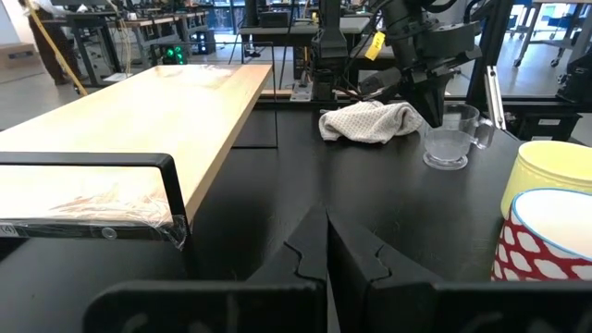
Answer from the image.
[request] left or right: which way must the patterned mug located at (543, 251) shift to be centred horizontally in the frame?
A: right
B: left
[reply] B
[request] Does the yellow mug located at (551, 171) need to move down or up in the image so that it reaches the patterned mug located at (543, 251)?
A: down
B: up
[reply] A
[request] Going sideways, which direction moves the gripper away from the yellow mug located at (551, 171): right or left?
A: left
B: right
[reply] A
[request] Relative to where the yellow mug located at (551, 171) is, is the patterned mug located at (543, 251) farther from the lens or closer to it?
A: closer
B: farther
[reply] A
